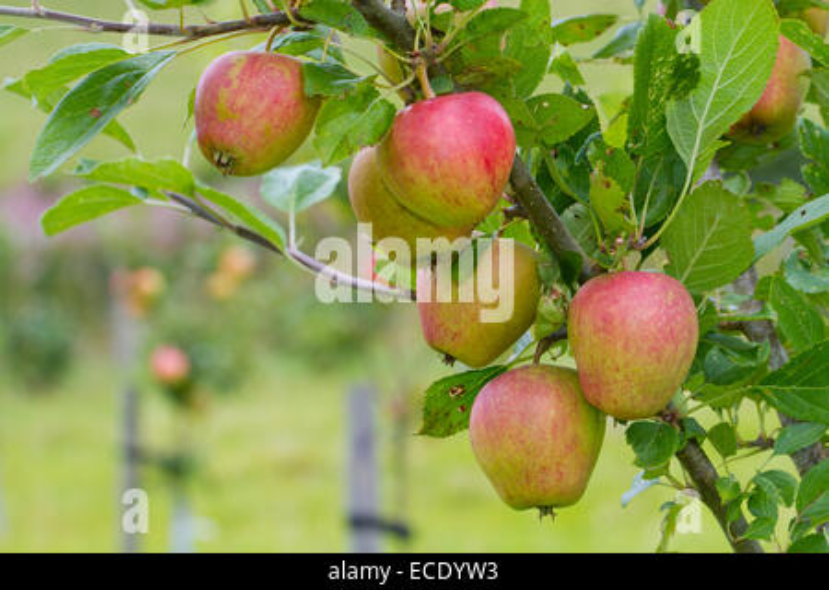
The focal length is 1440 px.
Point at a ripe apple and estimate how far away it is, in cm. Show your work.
Pixel: (632, 342)
Edges: (627, 419), (638, 273)
Apparent span = √((638 - 627)² + (419 - 273)²) = 146 px
True span ≈ 7.0 cm
Distance from the camera = focal length · true span / apparent span = 1440 · 7.0 / 146 = 69.0 cm
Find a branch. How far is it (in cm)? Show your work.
Pixel: (290, 251)
Edges: (166, 194), (413, 299)
Apparent span = √((413 - 166)² + (299 - 194)²) = 268 px
True span ≈ 16.0 cm
Distance from the camera = focal length · true span / apparent span = 1440 · 16.0 / 268 = 86.0 cm
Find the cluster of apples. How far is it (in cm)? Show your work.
Pixel: (450, 203)
Edges: (236, 52), (645, 417)
Apparent span = √((645 - 236)² + (417 - 52)²) = 548 px
True span ≈ 26.6 cm
Distance from the camera = focal length · true span / apparent span = 1440 · 26.6 / 548 = 69.9 cm
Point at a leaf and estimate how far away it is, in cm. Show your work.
Pixel: (93, 109)
Edges: (30, 166), (174, 52)
Apparent span = √((174 - 30)² + (166 - 52)²) = 184 px
True span ≈ 9.0 cm
Distance from the camera = focal length · true span / apparent span = 1440 · 9.0 / 184 = 70.4 cm
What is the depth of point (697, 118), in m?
0.722
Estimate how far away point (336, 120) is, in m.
0.673
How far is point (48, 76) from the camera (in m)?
0.713
